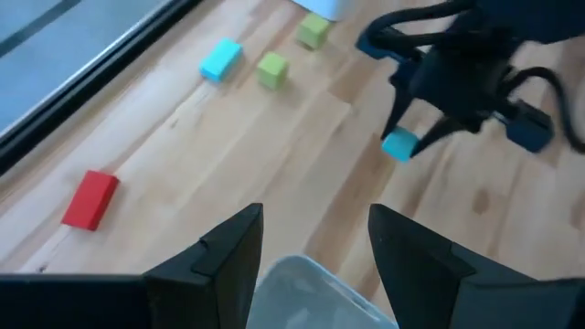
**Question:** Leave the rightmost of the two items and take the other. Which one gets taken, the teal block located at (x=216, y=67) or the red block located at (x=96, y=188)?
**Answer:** the red block

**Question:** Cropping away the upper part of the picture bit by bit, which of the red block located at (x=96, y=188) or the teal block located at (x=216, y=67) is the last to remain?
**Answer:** the red block

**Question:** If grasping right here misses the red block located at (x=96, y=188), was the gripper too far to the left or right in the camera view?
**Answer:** right

